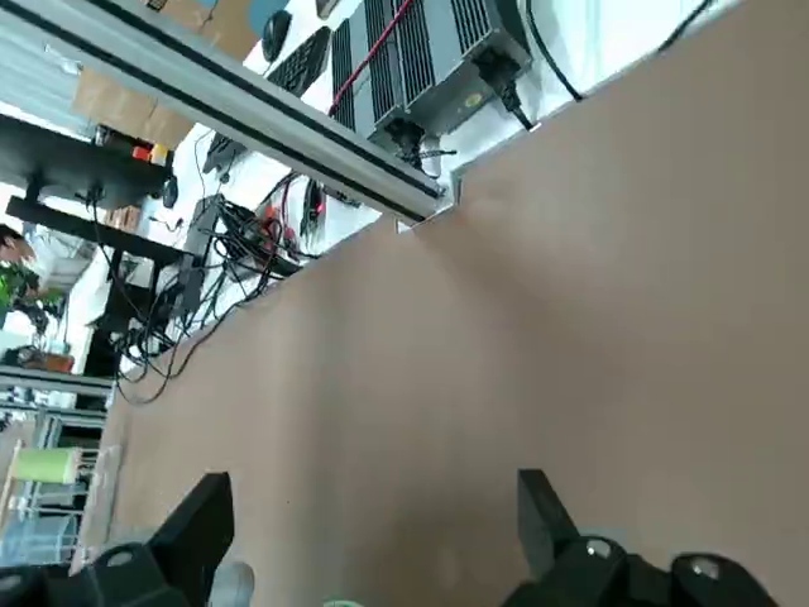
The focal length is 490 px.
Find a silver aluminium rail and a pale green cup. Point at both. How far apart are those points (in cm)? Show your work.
Silver aluminium rail: pixel (240, 109), depth ≈ 33.7 cm
Pale green cup: pixel (46, 465), depth ≈ 99.5 cm
Offset across the image ≈ 77.7 cm
Depth offset = 99.5 − 33.7 = 65.8 cm
Distance = √(offset across the image² + depth offset²) = √(77.7² + 65.8²) = 101.8 cm
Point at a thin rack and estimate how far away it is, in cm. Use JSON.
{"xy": [87, 505], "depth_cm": 108.9}
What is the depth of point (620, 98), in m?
0.369
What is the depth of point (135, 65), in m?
0.295
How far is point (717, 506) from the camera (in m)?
0.257
